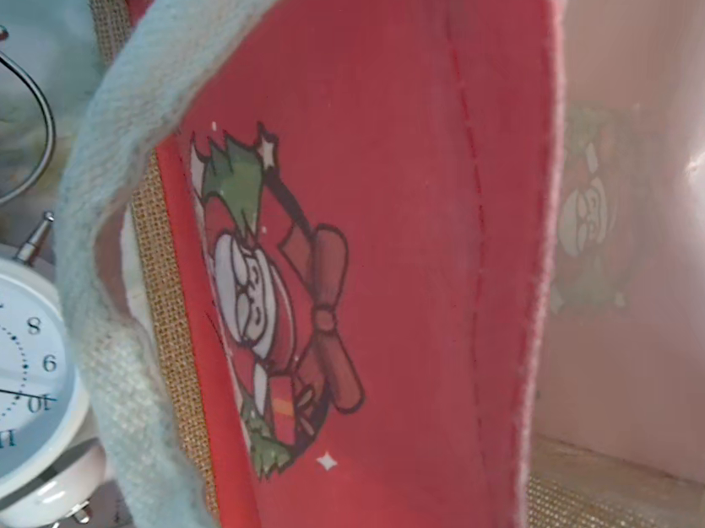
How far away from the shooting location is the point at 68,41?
10.65 inches

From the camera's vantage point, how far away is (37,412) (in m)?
0.219

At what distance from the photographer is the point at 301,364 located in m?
0.147

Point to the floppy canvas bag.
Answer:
(404, 178)

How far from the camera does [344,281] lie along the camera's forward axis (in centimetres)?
12.0

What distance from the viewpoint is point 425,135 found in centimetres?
8.7

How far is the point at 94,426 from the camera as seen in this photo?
0.234 m

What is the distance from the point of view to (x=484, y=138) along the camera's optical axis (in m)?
0.076

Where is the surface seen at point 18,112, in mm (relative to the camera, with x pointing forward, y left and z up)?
(262, 125, 56)

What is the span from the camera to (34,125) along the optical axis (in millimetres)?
264

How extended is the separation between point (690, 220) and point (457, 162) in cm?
19.8

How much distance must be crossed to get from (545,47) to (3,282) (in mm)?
201

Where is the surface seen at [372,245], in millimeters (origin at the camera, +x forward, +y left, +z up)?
(106, -5, 3)

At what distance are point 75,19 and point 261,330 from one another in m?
0.180
